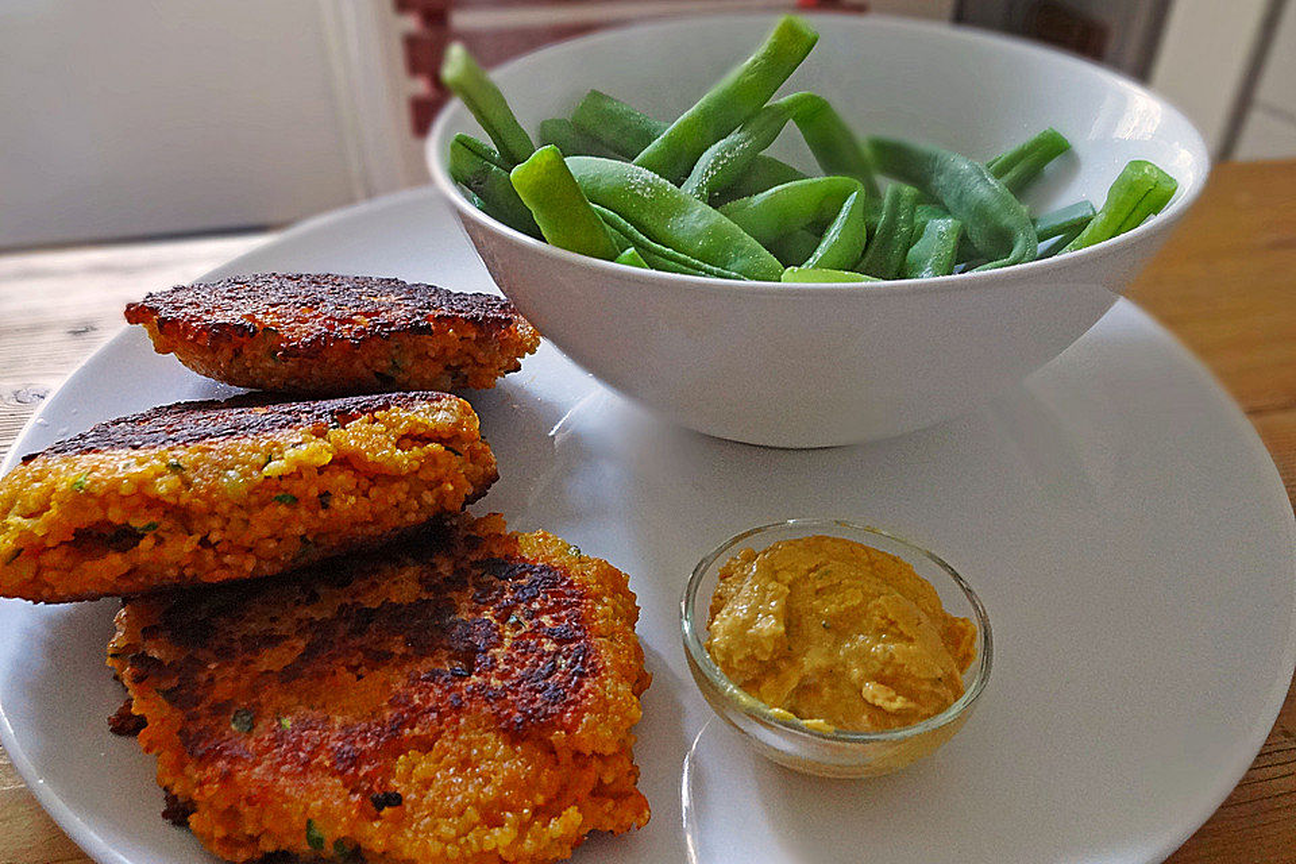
Input: Estimate depth: the small clear glass bowl at pixel (789,726).
Output: Roughly 0.248 meters.
Input: Work out how far the steamed green bean pile at pixel (760,193) is from the camera's viewpoint.
Output: Roughly 0.321 meters.
Input: The browned couscous patty at pixel (336,334) is how far from the camera?
Output: Roughly 0.306 meters.
Input: which one is more distant the spot at pixel (176,466) or the spot at pixel (1049,415)
Output: The spot at pixel (1049,415).
Input: depth from camera for the spot at pixel (1006,293)
Output: Roughly 0.273 meters.
Input: If you stretched a string from the small clear glass bowl at pixel (789,726) straight to the browned couscous patty at pixel (336,334), how long would it be?
Output: Roughly 0.121 meters.
